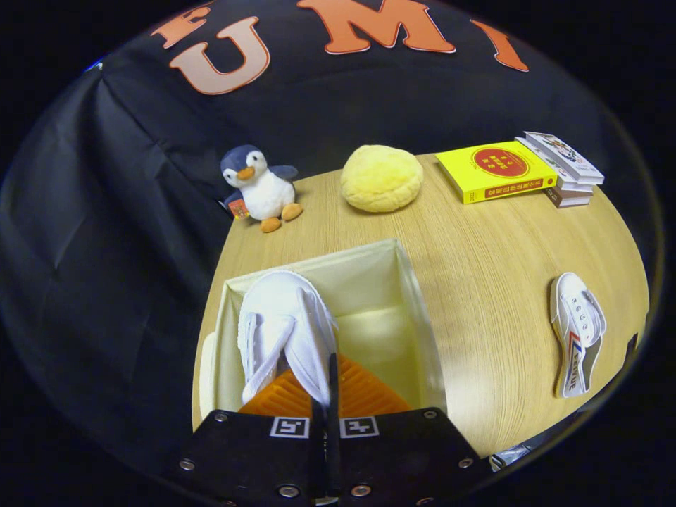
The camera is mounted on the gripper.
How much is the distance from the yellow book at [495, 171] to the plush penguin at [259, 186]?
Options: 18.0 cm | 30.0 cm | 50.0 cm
50.0 cm
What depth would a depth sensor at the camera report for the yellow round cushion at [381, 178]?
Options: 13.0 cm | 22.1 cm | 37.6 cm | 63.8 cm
37.6 cm
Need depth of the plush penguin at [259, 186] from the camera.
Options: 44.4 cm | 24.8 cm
44.4 cm
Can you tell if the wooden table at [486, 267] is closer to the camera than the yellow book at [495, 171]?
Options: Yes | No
Yes
